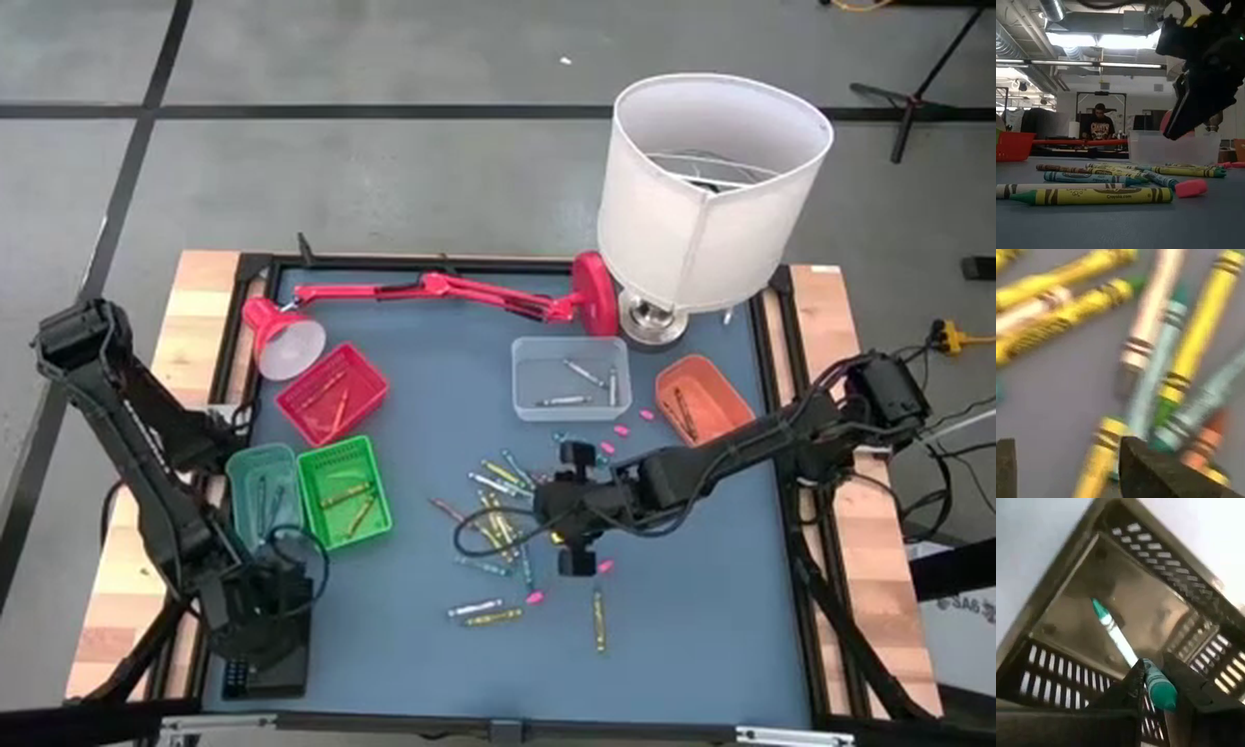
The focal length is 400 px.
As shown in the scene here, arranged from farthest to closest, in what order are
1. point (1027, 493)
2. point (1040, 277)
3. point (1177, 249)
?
point (1177, 249) > point (1040, 277) > point (1027, 493)

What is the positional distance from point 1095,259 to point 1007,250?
37mm

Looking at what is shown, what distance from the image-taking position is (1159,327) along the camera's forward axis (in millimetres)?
177

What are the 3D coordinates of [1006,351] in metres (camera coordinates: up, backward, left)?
(0.009, -0.153, 0.044)

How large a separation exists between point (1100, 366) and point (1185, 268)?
63mm

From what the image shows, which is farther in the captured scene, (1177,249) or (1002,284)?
(1177,249)

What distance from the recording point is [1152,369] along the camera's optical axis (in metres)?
0.171

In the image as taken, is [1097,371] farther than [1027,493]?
Yes

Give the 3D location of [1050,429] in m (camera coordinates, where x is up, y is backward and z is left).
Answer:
(-0.022, -0.155, 0.027)

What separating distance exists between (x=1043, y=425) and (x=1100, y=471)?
1.09 inches

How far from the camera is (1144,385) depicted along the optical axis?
0.556ft

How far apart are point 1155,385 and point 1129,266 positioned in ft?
0.181

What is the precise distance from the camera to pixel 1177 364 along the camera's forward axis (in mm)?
174

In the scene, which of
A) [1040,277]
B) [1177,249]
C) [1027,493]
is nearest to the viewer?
[1027,493]

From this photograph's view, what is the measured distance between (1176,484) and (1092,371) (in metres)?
0.092

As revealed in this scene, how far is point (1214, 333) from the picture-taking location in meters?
0.189

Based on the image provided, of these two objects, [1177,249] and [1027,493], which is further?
[1177,249]

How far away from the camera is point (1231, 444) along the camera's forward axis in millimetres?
177

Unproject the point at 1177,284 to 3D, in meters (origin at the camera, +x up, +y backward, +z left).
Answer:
(0.040, -0.191, -0.024)

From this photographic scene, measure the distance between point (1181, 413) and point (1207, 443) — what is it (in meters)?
0.015

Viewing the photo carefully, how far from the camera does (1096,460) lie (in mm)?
151

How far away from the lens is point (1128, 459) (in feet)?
0.326

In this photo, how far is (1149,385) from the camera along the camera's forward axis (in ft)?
0.557
